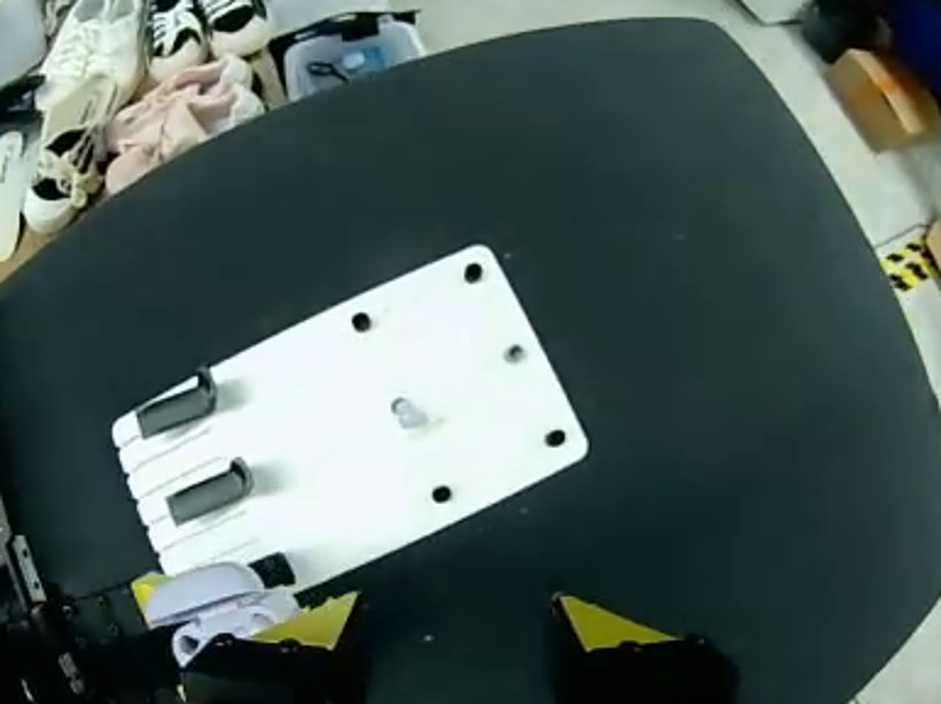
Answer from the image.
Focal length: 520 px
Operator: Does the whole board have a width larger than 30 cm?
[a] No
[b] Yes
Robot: a
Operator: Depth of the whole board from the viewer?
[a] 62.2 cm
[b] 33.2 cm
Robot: b
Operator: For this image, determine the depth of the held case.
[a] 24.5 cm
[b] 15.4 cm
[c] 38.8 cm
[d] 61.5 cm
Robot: b
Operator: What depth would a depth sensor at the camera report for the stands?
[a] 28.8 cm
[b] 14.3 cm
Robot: a
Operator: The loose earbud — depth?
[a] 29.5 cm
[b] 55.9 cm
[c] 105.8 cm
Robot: a
